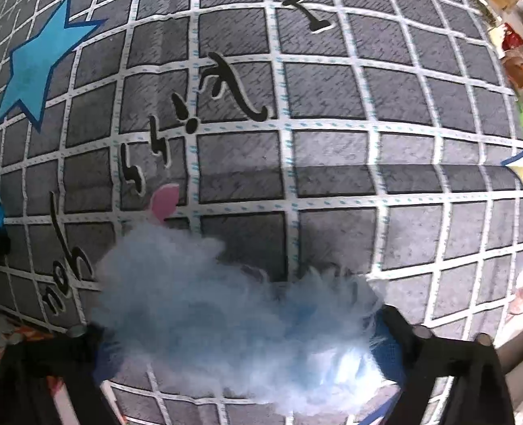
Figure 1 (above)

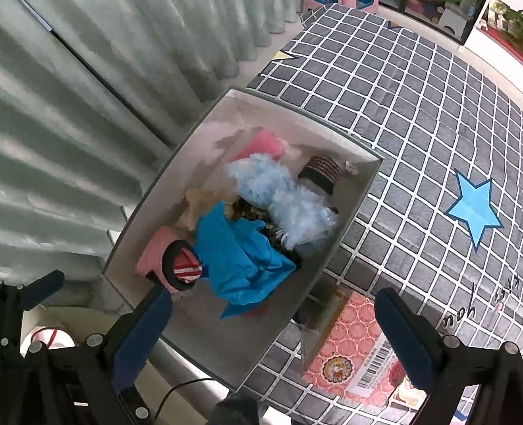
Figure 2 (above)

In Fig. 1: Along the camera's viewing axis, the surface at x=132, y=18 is 98 mm out.
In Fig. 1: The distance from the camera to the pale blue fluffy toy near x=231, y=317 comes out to 96 mm.
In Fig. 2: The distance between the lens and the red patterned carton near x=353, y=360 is 138 mm.
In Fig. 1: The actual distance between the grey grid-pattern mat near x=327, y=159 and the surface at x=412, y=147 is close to 47 mm.
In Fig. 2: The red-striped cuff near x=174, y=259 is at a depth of 233 mm.
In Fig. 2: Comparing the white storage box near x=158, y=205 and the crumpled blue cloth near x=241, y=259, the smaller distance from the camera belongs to the crumpled blue cloth.
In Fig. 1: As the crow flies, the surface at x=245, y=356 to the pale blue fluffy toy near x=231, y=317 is 18 mm.
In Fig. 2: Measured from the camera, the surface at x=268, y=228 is 223 mm away.
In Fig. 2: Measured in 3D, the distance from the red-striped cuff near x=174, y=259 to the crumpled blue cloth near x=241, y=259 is 83 mm.
